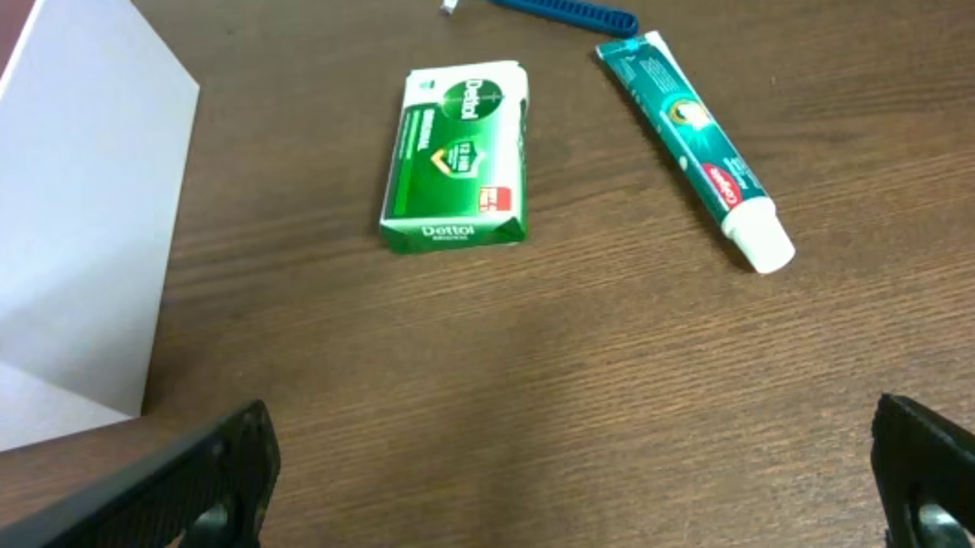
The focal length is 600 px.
[request] Assuming grippers parked at each side edge of the image and the closer one picks things up, will the right gripper pick up the toothpaste tube at [640, 59]? Format: JSON
[reply] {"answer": "yes"}
[request] If you cut the photo vertically between the green packet at [457, 208] and the toothpaste tube at [640, 59], would the toothpaste tube at [640, 59] be on the left-hand piece? Format: JSON
[reply] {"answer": "no"}
